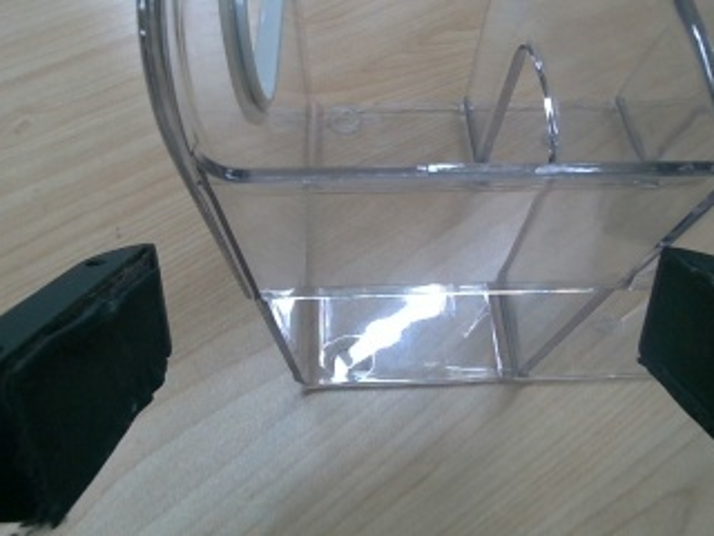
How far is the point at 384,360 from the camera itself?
0.594ft

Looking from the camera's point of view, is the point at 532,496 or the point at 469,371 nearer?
the point at 532,496

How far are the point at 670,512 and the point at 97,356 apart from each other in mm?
176

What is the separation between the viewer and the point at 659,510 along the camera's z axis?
0.154 metres

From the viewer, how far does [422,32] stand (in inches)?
10.88

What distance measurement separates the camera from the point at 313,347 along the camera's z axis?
0.600 ft

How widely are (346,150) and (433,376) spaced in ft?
0.379

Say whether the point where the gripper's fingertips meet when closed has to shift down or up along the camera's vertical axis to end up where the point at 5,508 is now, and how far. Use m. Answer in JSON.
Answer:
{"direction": "down", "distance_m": 0.024}

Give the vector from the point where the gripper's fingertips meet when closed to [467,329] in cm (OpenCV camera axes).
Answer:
(2.8, 1.7, 7.3)

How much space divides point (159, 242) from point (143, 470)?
9.2 cm

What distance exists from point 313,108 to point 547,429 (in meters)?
0.181

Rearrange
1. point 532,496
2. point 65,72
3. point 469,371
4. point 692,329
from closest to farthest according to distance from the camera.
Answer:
point 692,329 < point 532,496 < point 469,371 < point 65,72

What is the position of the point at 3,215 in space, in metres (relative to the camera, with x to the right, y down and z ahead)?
(-0.156, -0.023, 0.217)

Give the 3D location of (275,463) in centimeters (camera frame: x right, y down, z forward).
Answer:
(-2.7, 6.6, 16.4)

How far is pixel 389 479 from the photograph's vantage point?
0.528ft

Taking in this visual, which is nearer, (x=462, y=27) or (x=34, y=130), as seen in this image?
(x=34, y=130)

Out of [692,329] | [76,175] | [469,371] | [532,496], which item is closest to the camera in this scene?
[692,329]

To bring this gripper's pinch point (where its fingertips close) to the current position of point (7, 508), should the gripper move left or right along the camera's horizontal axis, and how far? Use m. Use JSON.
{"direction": "left", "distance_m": 0.058}

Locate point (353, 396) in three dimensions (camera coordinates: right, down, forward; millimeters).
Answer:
(-1, 46, 175)

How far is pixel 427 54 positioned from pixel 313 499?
228mm

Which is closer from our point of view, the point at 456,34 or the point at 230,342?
the point at 230,342

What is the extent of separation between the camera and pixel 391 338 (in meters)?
0.185

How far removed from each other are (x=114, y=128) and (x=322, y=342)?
15.6 centimetres

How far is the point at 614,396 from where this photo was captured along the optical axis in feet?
0.566

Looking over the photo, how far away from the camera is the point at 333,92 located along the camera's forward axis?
0.252 meters

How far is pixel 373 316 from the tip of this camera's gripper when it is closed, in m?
0.079

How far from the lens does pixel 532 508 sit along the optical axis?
15.6 centimetres
